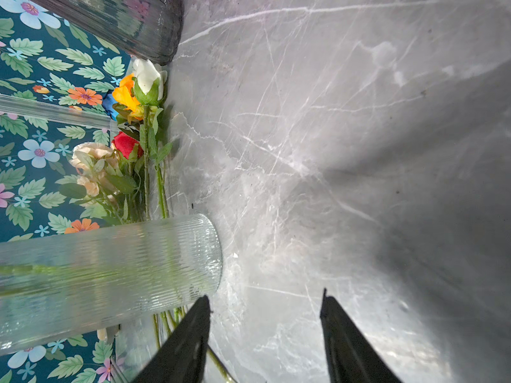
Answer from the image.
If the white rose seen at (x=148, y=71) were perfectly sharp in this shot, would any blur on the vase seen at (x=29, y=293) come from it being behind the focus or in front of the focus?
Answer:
in front of the focus
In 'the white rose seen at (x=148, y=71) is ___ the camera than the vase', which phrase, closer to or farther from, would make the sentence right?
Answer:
farther from
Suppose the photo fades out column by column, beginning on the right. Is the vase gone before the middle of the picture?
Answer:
no
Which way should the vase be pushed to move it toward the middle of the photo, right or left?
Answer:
right
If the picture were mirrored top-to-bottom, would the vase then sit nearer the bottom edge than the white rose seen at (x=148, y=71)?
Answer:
no
